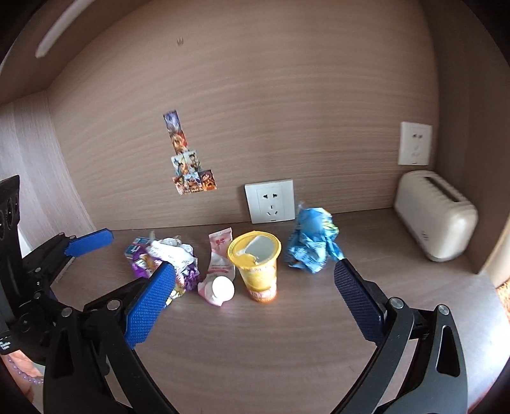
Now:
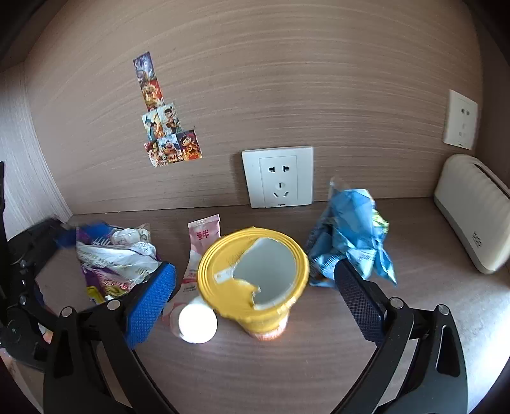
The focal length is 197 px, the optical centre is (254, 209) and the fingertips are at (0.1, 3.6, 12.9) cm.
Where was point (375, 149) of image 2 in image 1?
[340, 177]
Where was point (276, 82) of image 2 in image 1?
[266, 137]
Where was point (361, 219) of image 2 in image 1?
[315, 224]
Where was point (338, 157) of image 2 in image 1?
[314, 185]
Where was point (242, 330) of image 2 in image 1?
[248, 297]
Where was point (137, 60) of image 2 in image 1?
[166, 116]
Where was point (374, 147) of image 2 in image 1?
[340, 176]
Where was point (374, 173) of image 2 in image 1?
[342, 194]
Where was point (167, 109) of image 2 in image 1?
[191, 154]
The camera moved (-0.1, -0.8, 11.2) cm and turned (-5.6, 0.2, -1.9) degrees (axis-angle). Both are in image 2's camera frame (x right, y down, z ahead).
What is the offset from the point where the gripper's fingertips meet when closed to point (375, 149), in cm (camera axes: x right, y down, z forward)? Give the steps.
In image 1: (340, 177)
Lens distortion: too large to triangulate
Estimated depth ≈ 20.6 cm
Right of the camera ≈ 15.3 cm
Down from the camera ≈ -7.6 cm
Offset = (right, down, depth) - fingertips = (15.3, -7.6, 20.6) - (0.1, 3.6, 12.9) = (15.2, -11.2, 7.7) cm
Between the fingers? no
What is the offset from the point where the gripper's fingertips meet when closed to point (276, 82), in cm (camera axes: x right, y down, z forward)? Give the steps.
In image 1: (266, 137)
Lens distortion: too large to triangulate
Estimated depth ≈ 17.6 cm
Right of the camera ≈ 2.3 cm
Down from the camera ≈ -13.6 cm
Offset = (right, down, depth) - fingertips = (2.3, -13.6, 17.6) - (0.1, 3.6, 12.9) = (2.2, -17.2, 4.7) cm
Between the fingers? no
